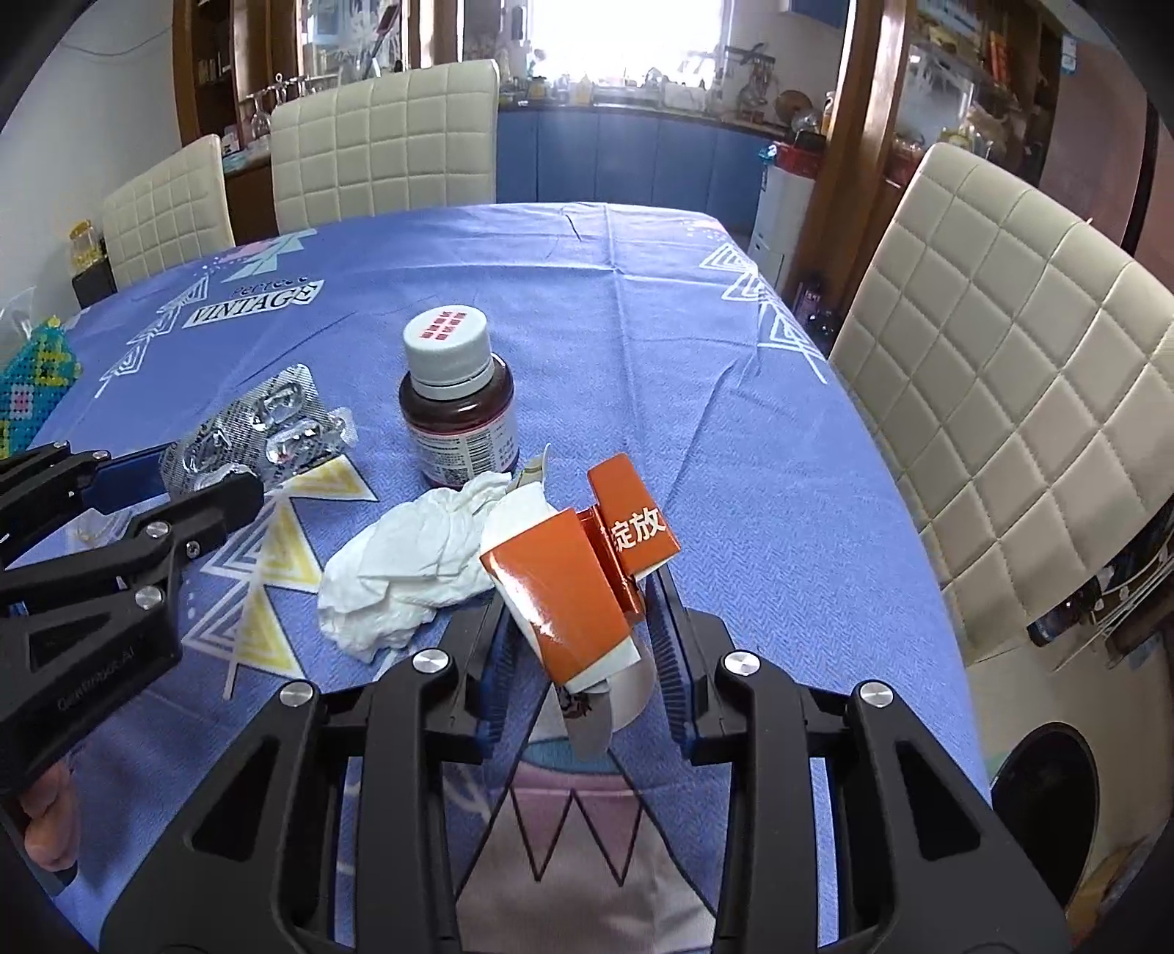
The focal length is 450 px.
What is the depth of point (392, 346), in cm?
25.4
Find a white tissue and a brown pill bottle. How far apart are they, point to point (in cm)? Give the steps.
White tissue: pixel (409, 564), depth ≈ 13.5 cm
Brown pill bottle: pixel (454, 389), depth ≈ 14.6 cm
Offset across the image ≈ 5.9 cm
Depth offset = 14.6 - 13.5 = 1.1 cm
Total distance = √(offset across the image² + depth offset²) = √(5.9² + 1.1²) = 6.0 cm
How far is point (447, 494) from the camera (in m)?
0.153
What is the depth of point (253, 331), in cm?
27.3
